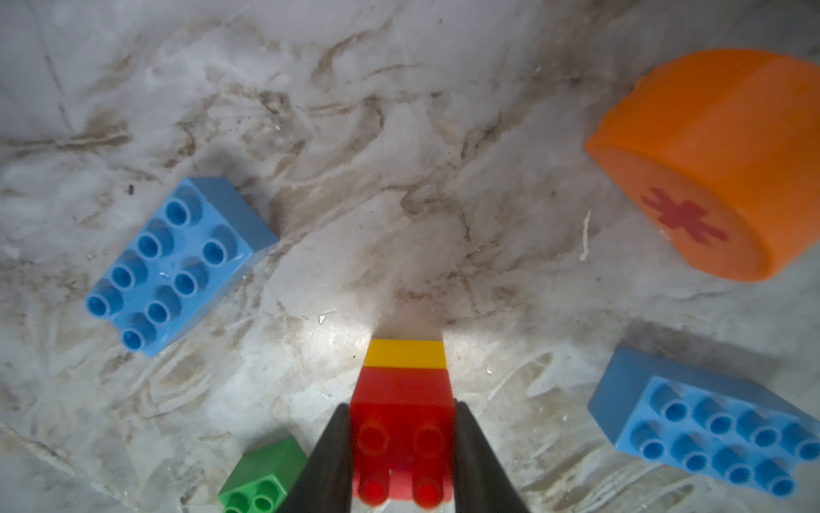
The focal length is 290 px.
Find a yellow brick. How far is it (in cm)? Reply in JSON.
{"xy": [405, 354], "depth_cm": 11.2}
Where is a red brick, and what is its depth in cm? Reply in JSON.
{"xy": [402, 426], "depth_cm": 8.6}
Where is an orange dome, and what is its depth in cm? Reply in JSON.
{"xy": [710, 177], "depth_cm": 7.1}
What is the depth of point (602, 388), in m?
0.122
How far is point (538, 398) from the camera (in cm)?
12.8
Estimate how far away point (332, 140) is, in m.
0.107
